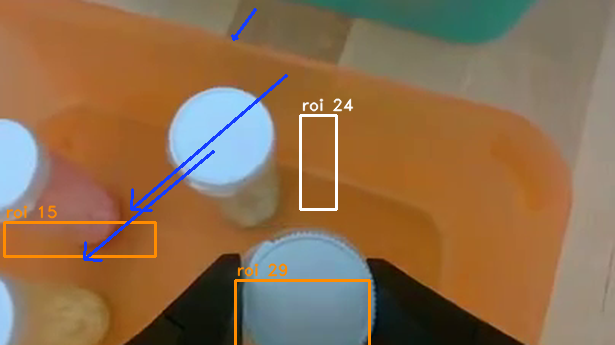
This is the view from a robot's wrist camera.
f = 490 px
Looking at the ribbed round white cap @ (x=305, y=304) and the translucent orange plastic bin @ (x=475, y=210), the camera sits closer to the ribbed round white cap.
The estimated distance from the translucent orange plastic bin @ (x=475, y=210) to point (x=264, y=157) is 9.2 centimetres.
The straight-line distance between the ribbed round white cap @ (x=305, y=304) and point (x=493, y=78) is 13.8 centimetres.
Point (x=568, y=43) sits 19.9 centimetres from the camera.
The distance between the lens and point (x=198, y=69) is 13.7 centimetres.
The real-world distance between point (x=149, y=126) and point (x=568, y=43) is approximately 16.4 centimetres.
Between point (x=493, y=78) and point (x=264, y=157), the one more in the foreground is point (x=264, y=157).
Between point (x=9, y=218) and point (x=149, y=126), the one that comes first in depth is point (x=9, y=218).
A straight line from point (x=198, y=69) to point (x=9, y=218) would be 6.4 centimetres long.
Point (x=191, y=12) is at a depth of 20.8 centimetres.
